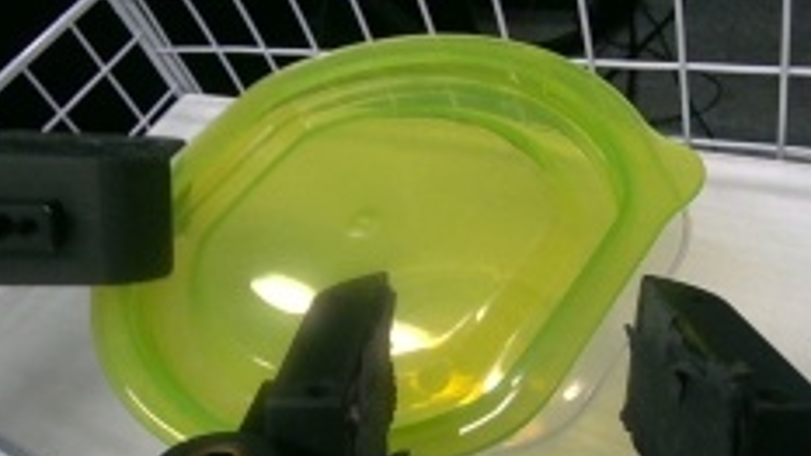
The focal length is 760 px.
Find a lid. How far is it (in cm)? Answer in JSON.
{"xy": [398, 238], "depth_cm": 14.2}
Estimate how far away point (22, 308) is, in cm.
25.6
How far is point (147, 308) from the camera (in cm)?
15.3
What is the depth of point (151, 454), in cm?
20.0
